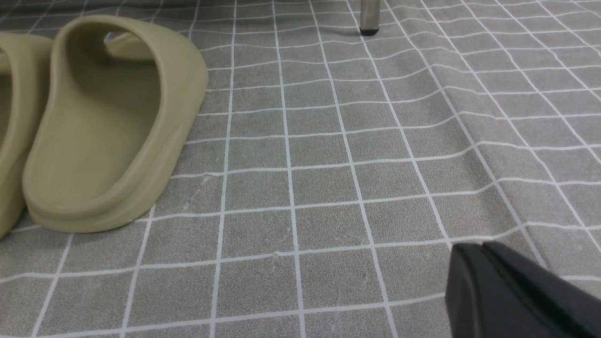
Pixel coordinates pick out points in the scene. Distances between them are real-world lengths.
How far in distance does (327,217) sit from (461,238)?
0.09 meters

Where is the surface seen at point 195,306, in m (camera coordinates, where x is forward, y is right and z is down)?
(0.249, -0.061, 0.078)

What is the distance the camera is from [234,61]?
1.480 feet

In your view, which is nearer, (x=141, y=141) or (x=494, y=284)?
(x=494, y=284)

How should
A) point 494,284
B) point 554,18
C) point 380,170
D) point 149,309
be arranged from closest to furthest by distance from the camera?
point 494,284
point 149,309
point 380,170
point 554,18

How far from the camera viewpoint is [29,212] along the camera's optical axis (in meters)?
0.29

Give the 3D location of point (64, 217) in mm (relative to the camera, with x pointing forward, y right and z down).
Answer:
(273, -151, 28)

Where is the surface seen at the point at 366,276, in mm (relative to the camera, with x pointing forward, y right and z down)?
(258, 40, 63)

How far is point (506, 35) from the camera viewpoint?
18.48 inches

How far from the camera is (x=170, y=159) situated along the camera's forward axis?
0.32 meters

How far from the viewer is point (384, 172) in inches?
12.75

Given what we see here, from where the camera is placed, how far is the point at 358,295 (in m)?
0.25

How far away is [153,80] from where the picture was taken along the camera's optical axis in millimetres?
390

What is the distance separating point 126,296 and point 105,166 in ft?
0.35

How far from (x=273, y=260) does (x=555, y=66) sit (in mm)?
347

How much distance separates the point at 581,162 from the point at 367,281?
0.647ft

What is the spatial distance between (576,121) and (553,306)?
13.16 inches

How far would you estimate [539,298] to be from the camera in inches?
3.53

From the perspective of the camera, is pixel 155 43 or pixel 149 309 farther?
pixel 155 43

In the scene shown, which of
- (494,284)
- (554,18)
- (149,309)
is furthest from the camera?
(554,18)

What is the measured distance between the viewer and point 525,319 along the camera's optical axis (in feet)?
0.26

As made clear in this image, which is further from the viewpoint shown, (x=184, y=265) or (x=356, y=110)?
(x=356, y=110)

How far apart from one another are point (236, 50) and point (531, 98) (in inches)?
11.71
